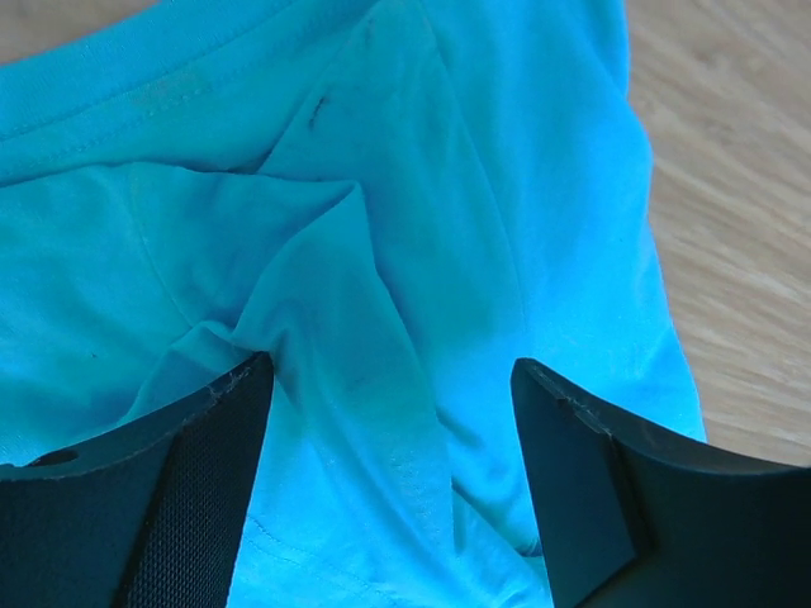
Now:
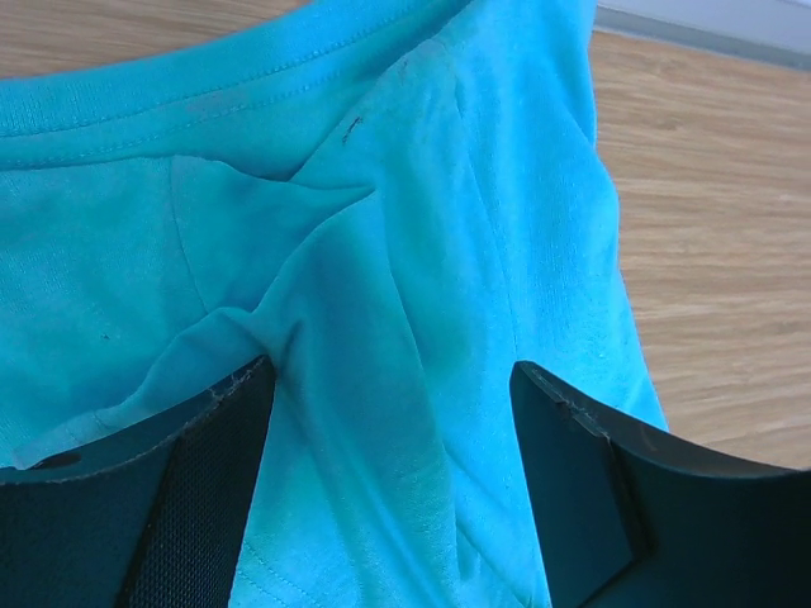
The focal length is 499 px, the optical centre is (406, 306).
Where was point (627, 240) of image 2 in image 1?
[759, 186]
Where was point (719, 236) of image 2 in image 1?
out of view
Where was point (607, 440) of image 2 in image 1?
on the gripper
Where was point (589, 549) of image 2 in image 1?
on the gripper
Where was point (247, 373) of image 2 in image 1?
on the gripper
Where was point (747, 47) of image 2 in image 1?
out of view
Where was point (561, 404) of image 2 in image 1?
on the gripper
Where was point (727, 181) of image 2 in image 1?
out of view
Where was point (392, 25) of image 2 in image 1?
out of view
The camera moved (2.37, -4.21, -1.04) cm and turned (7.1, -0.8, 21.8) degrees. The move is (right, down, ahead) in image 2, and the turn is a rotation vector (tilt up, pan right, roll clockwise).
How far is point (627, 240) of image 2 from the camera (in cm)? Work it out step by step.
In image 1: (759, 186)
Lens distortion: small
Corrected for the turn = (759, 186) rotated by (-7.1, 0.8, -21.8) degrees = (699, 128)
Shift in y = 128 - 240 = -112 px
Pixels from centre = 128 - 306 = -178 px
Depth = (focal length * move down - pixels from centre * move ahead) / shift = (499 * (-4.21) - (-178) * (-1.04)) / (-112) = (-2100.79 - 185.12) / (-112) = -2285.91 / (-112) = 20.4 cm
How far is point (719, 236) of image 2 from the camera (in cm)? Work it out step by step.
In image 1: out of view, so can't triangulate
Depth by eye ≈ 21.8 cm
